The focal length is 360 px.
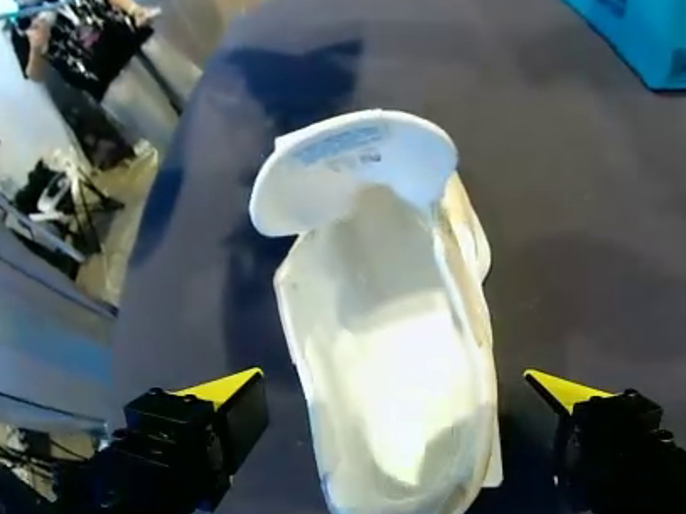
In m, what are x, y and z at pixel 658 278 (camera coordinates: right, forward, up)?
(0.226, 0.182, -0.018)

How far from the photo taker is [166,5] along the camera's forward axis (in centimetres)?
139.3

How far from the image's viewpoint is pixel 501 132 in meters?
0.285

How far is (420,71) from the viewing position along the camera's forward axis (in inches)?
14.23

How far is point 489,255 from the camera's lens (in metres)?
0.237

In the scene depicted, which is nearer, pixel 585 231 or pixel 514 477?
pixel 514 477

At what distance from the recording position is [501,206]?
0.254 metres

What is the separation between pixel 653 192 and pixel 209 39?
7.014ft

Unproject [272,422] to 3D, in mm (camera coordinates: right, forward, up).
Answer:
(-56, 244, -123)

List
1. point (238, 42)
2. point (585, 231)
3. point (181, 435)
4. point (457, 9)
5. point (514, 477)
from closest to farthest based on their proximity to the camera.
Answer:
point (181, 435), point (514, 477), point (585, 231), point (457, 9), point (238, 42)

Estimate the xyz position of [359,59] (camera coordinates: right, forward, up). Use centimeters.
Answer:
(1.5, 41.3, 25.7)

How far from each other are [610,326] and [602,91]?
0.820 ft

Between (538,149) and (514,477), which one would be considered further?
(538,149)

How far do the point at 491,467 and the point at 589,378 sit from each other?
0.281ft

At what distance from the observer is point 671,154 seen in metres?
0.210

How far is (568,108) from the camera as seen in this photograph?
0.270 m

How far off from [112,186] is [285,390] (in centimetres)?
261.0

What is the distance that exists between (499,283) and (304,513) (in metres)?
0.219

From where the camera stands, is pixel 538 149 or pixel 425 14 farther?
pixel 425 14

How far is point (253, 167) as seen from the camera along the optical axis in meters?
0.377

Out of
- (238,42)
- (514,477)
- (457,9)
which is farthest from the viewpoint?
(238,42)

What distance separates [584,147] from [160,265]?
445 mm

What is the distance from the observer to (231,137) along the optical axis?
423 mm
